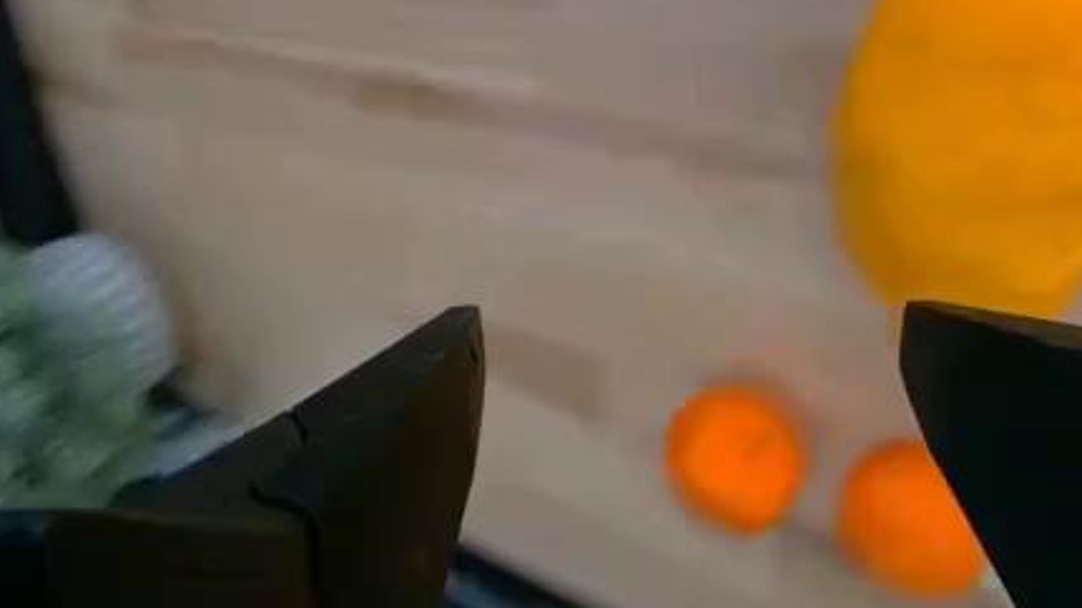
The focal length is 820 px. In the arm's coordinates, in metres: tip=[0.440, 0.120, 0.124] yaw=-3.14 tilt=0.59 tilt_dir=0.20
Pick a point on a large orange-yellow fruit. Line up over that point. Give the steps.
Large orange-yellow fruit: pixel (1002, 69)
Spot straight below the gripper: (873, 158)
Gap right in the image ~ 0.019 m
Gap up in the image ~ 0.021 m
Image right, in the arm's axes = (cos(yaw), sin(yaw)) = (cos(-3.14), sin(-3.14)) = (-1.000, -0.002)
Image up, in the arm's axes = (-sin(yaw), cos(yaw)) = (0.002, -1.000)
Move = gap right * image right + gap up * image up = 0.019 * (-1.000, -0.002) + 0.021 * (0.002, -1.000) = (-0.019, -0.021) m
New position = tip + move = (0.440, 0.120) + (-0.019, -0.021) = (0.421, 0.099) m
Length of the move = sqrt((-0.019)**2 + (-0.021)**2) = 0.028 m
Lined up already (within 0.02 m)? 0.028 >= 0.02, so no
